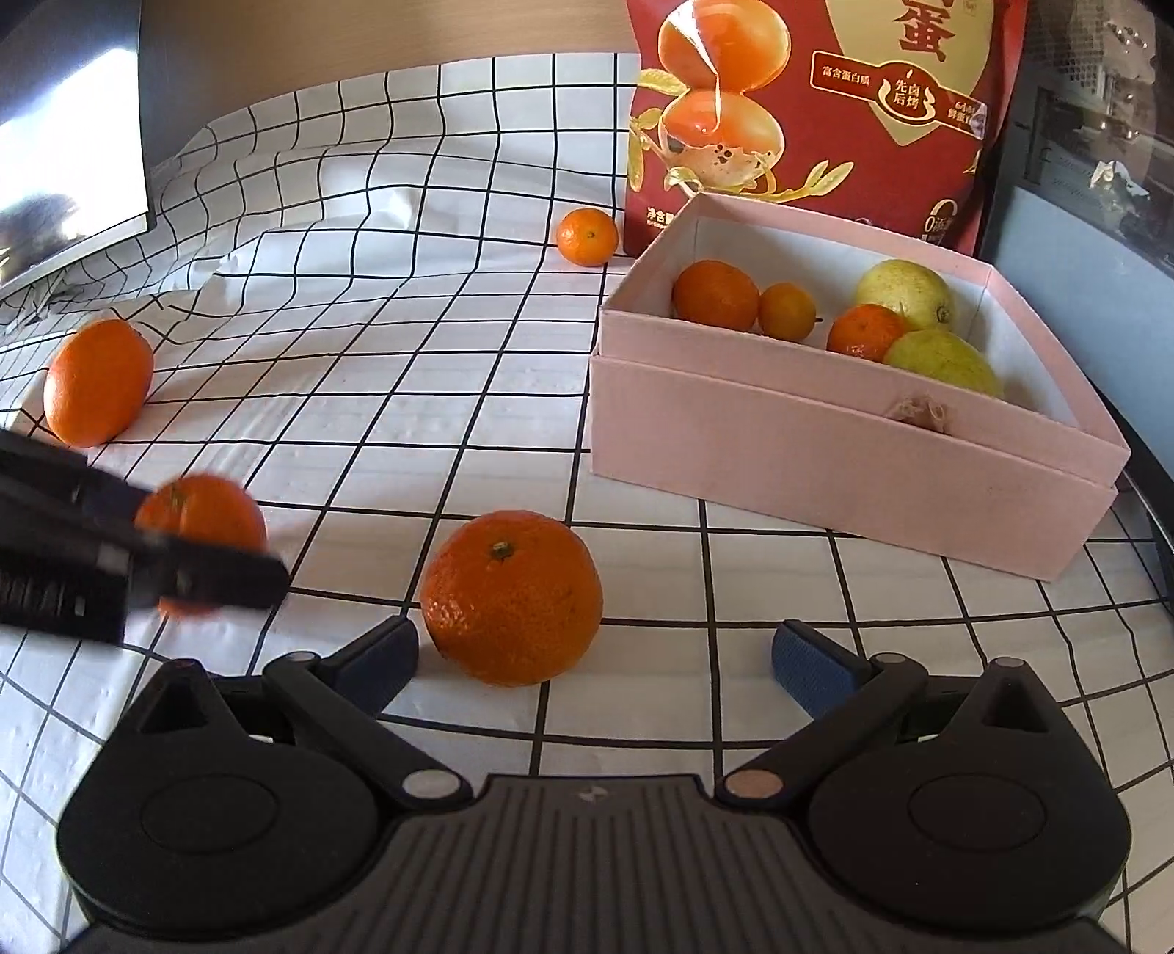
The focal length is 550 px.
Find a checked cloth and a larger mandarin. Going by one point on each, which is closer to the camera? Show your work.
Checked cloth: at (412, 368), depth: about 27.4 cm
Larger mandarin: at (512, 596), depth: about 12.6 cm
Compare the depths: 12.6 < 27.4
Closer to the camera: larger mandarin
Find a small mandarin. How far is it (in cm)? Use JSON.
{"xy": [588, 237], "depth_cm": 35.0}
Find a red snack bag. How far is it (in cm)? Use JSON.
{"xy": [822, 111], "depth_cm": 24.8}
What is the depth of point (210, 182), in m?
0.347
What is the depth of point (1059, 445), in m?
0.132
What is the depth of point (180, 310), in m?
0.339
